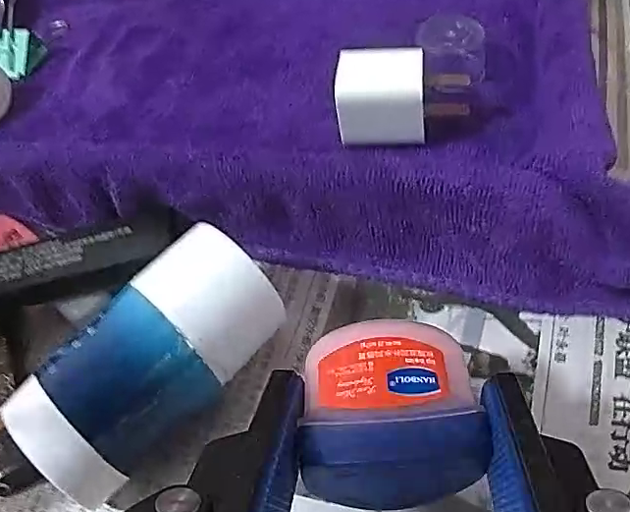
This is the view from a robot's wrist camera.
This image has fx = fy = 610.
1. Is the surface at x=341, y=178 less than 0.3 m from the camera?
yep
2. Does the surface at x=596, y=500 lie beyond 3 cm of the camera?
yep
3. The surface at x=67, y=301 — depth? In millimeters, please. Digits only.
178
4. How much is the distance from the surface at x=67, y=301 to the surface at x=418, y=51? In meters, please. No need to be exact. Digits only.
0.14
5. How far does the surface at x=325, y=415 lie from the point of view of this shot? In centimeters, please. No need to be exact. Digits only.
11
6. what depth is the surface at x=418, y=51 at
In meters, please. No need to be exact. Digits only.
0.19
